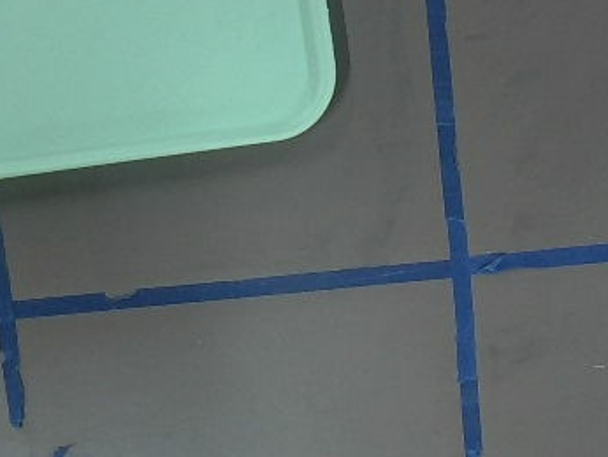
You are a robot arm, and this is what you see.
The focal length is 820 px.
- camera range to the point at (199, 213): 17 inches
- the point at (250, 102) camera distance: 17 inches
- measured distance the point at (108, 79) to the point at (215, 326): 5 inches
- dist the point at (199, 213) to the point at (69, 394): 5 inches
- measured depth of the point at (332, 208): 17 inches
